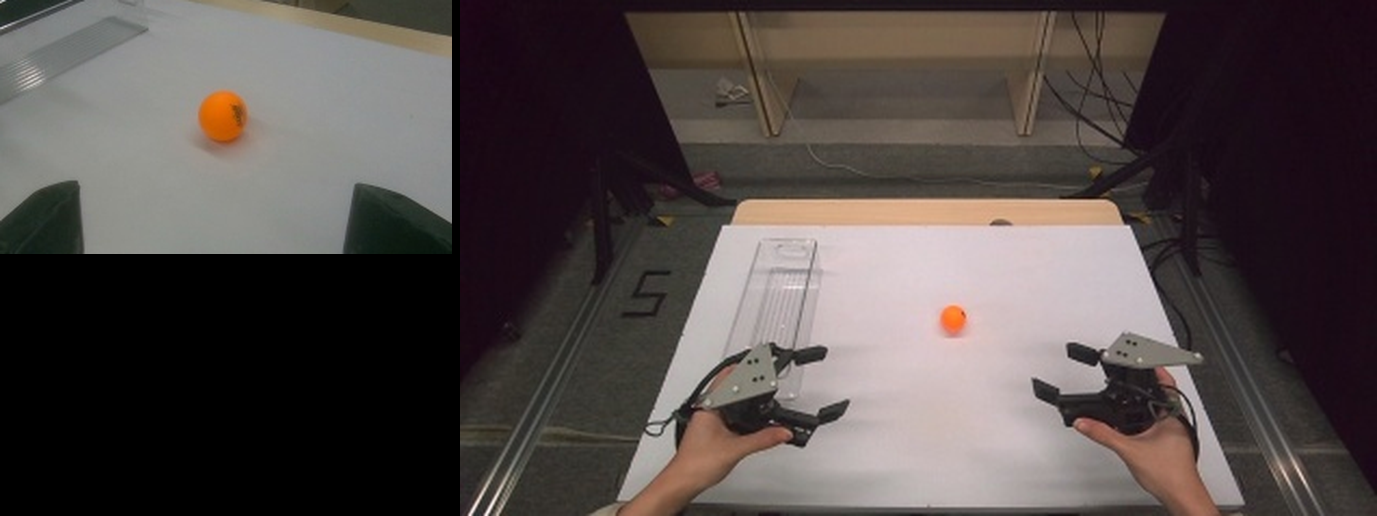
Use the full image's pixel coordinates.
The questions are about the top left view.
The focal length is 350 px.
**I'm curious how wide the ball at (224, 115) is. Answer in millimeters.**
38 mm

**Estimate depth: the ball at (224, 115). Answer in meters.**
0.273 m

